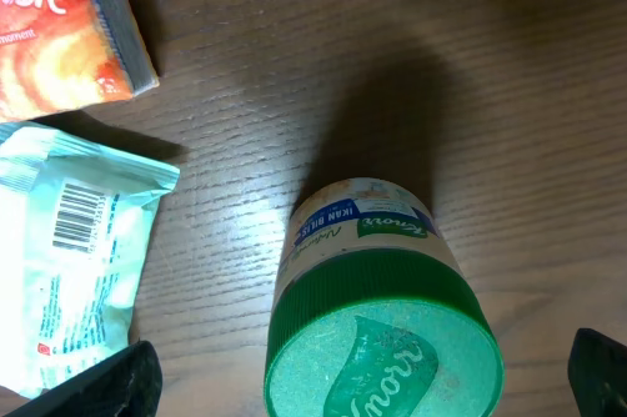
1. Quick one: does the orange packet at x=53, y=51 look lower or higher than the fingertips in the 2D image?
higher
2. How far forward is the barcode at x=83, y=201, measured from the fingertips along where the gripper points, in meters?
around 0.060 m
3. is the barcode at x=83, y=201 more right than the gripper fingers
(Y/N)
N
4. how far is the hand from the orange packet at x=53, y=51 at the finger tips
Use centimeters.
around 12.2 cm
